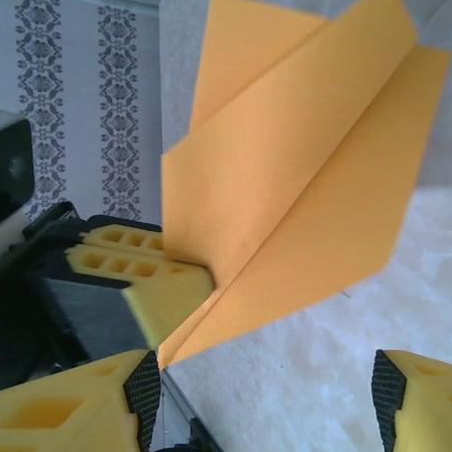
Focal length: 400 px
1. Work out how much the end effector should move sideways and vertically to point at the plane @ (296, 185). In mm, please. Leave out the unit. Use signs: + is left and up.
(-13, +14)
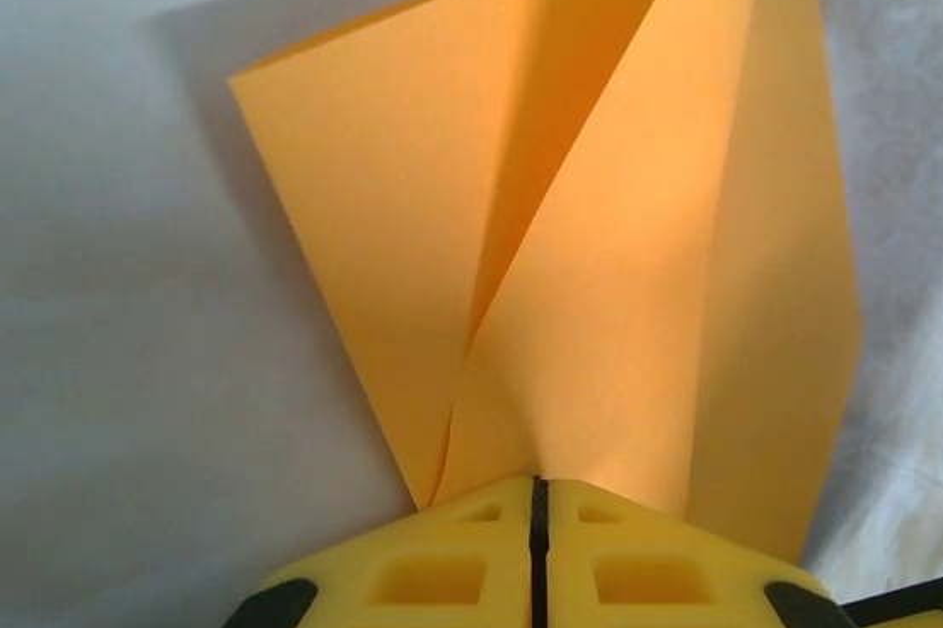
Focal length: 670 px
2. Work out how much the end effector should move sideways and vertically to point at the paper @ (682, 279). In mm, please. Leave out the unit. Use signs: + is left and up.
(-22, +24)
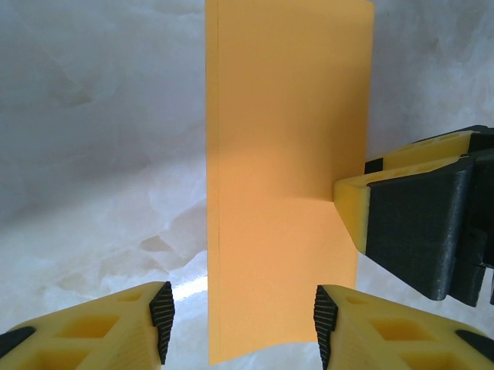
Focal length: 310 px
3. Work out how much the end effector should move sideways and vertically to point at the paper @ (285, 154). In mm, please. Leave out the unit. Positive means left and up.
(-23, +14)
